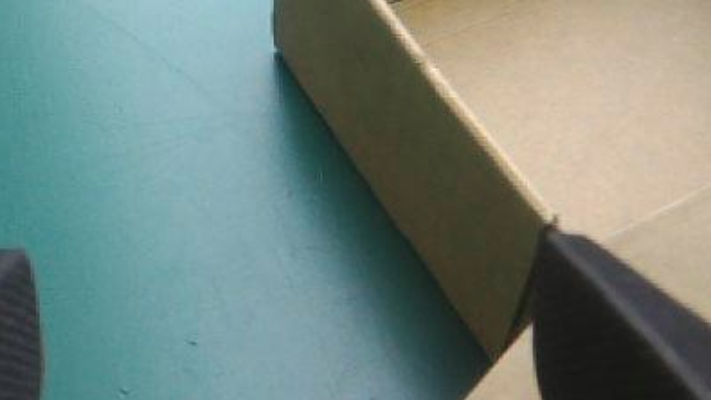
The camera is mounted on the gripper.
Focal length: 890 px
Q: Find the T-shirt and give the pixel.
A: I can't tell, because I don't see any T-shirt.
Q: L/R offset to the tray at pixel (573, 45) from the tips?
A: 144 mm right.
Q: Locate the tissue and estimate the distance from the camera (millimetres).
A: There isn't a tissue in this view.
